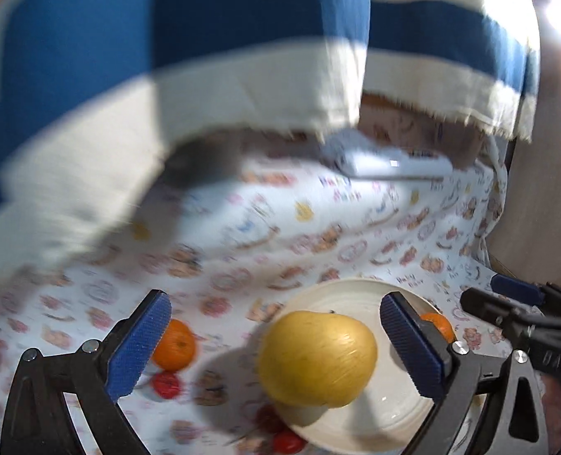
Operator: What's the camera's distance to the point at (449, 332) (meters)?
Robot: 0.19 m
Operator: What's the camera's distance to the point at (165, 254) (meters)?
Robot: 0.20 m
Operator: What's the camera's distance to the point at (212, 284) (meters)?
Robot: 0.23 m
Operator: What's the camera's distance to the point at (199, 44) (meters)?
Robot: 0.11 m
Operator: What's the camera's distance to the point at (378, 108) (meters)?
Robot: 0.34 m
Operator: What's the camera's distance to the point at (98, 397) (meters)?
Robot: 0.04 m
